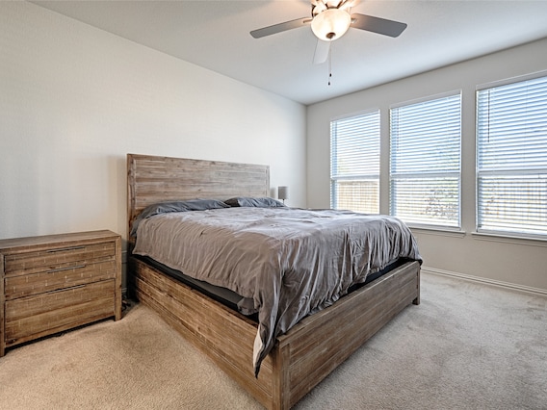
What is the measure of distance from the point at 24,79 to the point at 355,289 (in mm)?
3232

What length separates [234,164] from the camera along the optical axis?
3.82m

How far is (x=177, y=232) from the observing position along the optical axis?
2.08 meters

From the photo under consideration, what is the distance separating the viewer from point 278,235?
146 centimetres

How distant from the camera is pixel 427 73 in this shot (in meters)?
3.55

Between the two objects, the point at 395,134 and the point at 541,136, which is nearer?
the point at 541,136

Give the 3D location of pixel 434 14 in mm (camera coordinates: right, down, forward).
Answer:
(1480, -1740, 2343)

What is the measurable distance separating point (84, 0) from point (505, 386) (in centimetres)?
416

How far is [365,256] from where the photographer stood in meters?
1.82

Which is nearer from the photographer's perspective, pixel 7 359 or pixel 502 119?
pixel 7 359

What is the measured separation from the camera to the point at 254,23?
2562 mm

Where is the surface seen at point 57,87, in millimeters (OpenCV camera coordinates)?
(-1986, -1087, 2495)

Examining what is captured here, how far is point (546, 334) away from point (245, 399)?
2.38 metres

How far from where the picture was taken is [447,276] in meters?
3.38

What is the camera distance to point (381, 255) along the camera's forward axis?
201 centimetres

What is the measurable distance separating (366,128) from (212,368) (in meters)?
3.95

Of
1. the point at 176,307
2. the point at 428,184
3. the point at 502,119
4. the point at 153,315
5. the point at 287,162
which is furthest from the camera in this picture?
the point at 287,162

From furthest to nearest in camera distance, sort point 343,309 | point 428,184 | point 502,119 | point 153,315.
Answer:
point 428,184
point 502,119
point 153,315
point 343,309

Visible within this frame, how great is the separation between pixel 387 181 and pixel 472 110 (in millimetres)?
1358

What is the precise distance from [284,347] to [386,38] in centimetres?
309

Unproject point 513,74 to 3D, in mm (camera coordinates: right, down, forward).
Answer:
(2745, -1488, 2886)

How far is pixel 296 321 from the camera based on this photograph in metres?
1.32

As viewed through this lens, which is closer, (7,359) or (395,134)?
(7,359)
